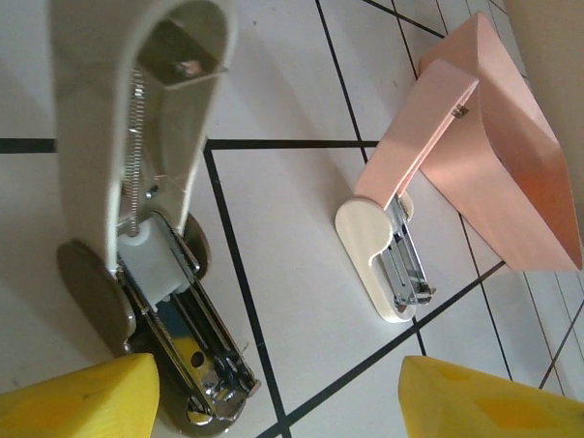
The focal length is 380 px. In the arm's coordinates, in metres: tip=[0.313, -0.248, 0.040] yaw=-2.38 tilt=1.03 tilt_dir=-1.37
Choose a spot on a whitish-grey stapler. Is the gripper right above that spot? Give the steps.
Whitish-grey stapler: at (154, 242)
Spot straight below the gripper: (247, 373)
Offset right in the image: about -0.033 m
Offset up in the image: about 0.028 m
Image right, in the arm's axes = (cos(yaw), sin(yaw)) = (cos(-2.38), sin(-2.38)) = (-0.724, -0.690)
Image up, in the arm's axes = (-sin(yaw), cos(yaw)) = (0.690, -0.724)
Move = offset right * image right + offset up * image up = -0.033 * (-0.724, -0.690) + 0.028 * (0.690, -0.724) = (0.043, 0.002) m
New position = tip + move = (0.313, -0.248) + (0.043, 0.002) = (0.356, -0.246) m
Distance to move = sqrt(0.043^2 + 0.002^2) = 0.043 m
Lined up (within 0.02 m)? 0.043 >= 0.02, so no
